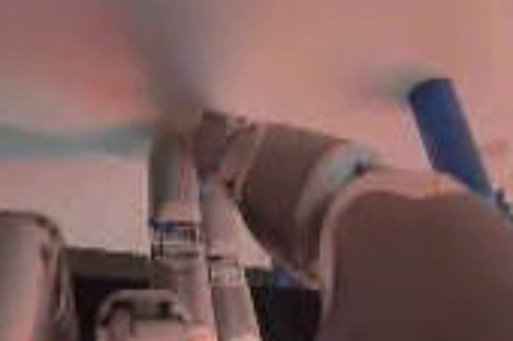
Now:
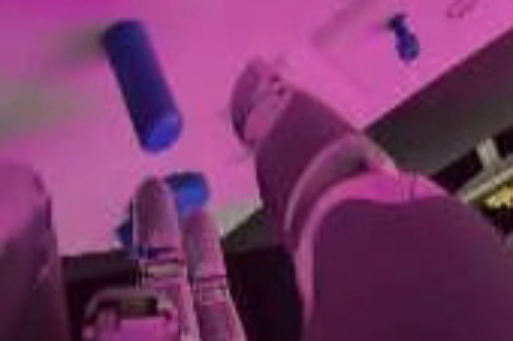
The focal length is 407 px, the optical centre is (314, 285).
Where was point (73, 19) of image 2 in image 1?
[380, 49]
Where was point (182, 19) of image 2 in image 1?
[461, 86]
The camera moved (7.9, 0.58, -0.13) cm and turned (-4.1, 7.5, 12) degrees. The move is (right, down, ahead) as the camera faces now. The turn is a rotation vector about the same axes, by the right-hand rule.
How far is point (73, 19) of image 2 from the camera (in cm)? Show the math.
Same point in image 1: (380, 49)
Lens distortion: too large to triangulate
Estimated depth ≈ 12.1 cm
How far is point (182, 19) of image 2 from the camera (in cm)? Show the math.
Same point in image 1: (461, 86)
Lens distortion: too large to triangulate
Estimated depth ≈ 15.1 cm
